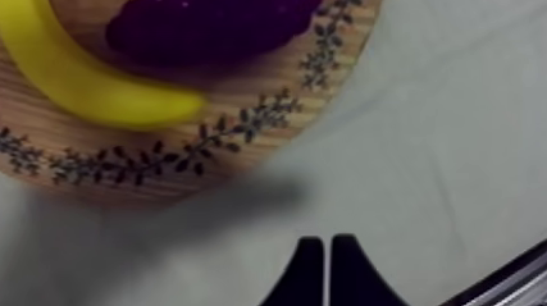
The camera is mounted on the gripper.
What distance is there between the banana at pixel (64, 62) and the wooden board at pixel (128, 167), in inches? Leave out the unit.
3.0

What distance is there between the point at (358, 218) and the point at (241, 1), in inches? Leave out the unit.
6.4

What distance is there between the point at (469, 218) and the point at (250, 128), in inches? Leave out the unit.
6.7

